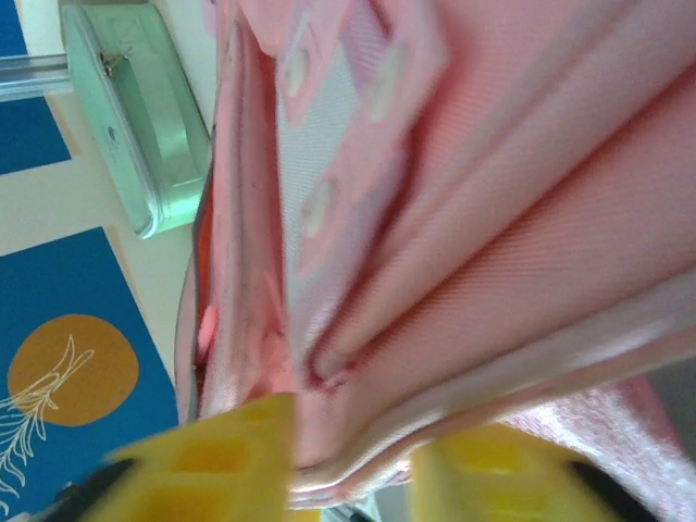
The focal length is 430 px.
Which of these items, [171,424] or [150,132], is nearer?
[150,132]

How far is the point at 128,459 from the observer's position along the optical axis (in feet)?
0.211

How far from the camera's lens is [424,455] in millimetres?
69

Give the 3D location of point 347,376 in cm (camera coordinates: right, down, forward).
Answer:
(0.0, 2.3, 8.3)

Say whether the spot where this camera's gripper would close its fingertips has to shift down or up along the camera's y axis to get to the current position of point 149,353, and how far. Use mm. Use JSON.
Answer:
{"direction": "down", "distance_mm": 113}

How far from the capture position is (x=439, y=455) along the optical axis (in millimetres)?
66

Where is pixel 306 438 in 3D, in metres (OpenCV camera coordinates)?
(-0.008, 0.036, 0.086)

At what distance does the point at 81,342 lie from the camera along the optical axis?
62.7 cm

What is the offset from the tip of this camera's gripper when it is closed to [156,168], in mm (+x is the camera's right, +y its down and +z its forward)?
(-212, -137, 379)

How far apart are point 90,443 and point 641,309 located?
74.7 centimetres

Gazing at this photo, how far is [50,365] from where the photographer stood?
0.606 metres

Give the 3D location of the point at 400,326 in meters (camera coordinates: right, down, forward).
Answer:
(0.010, 0.012, 0.077)

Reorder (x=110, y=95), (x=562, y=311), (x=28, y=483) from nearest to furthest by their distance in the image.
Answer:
(x=562, y=311), (x=110, y=95), (x=28, y=483)

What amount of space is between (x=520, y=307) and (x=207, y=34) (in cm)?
45.0

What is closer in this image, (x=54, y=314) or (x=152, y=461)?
(x=152, y=461)

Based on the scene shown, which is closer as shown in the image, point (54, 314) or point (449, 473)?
point (449, 473)

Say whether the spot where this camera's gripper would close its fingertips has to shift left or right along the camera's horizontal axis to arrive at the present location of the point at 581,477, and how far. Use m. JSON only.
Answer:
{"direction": "right", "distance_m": 0.032}

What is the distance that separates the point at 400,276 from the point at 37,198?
28.20 inches

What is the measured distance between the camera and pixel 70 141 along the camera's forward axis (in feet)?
2.110

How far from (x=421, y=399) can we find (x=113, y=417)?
27.79 inches

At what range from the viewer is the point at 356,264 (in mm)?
80

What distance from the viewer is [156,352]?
675 mm

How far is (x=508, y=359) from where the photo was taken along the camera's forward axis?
64 millimetres

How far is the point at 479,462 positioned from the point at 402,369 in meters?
0.019

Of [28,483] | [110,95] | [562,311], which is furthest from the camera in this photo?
[28,483]

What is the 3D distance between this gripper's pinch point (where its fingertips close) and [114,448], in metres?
0.689
